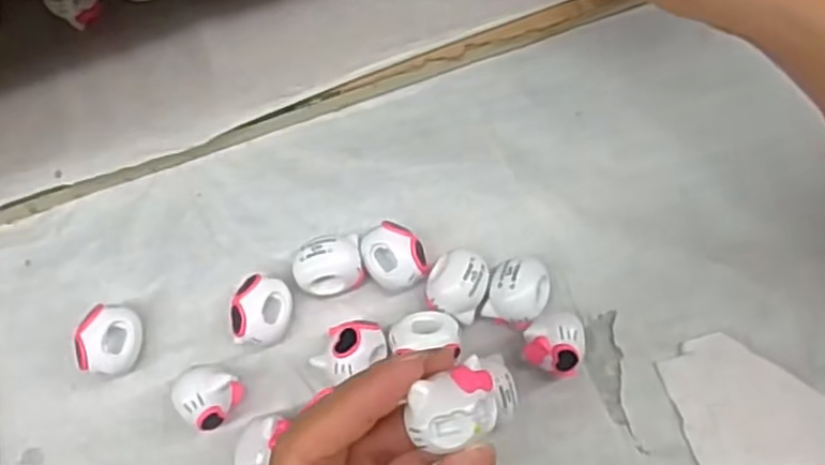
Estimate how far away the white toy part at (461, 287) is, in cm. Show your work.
Edges: (471, 251), (443, 312)
Real size ~ 2.5 cm
Size in the image = sqrt((471 - 443)**2 + (312 - 251)**2) = 67 px
Focal length ~ 780 px
Depth = focal length * real size / size in the image = 780 * 2.5 / 67 = 29.1 cm
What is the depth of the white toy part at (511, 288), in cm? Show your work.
Edges: (533, 258), (513, 326)
Real size ~ 2.6 cm
Size in the image = sqrt((533 - 513)**2 + (326 - 258)**2) = 71 px
Depth = focal length * real size / size in the image = 780 * 2.6 / 71 = 28.6 cm
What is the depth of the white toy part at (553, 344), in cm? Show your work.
Edges: (557, 312), (558, 377)
Real size ~ 2.3 cm
Size in the image = sqrt((558 - 557)**2 + (377 - 312)**2) = 65 px
Depth = focal length * real size / size in the image = 780 * 2.3 / 65 = 27.6 cm
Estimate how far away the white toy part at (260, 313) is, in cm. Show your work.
Edges: (260, 272), (260, 345)
Real size ~ 2.7 cm
Size in the image = 345 - 272 = 73 px
Depth = focal length * real size / size in the image = 780 * 2.7 / 73 = 28.8 cm
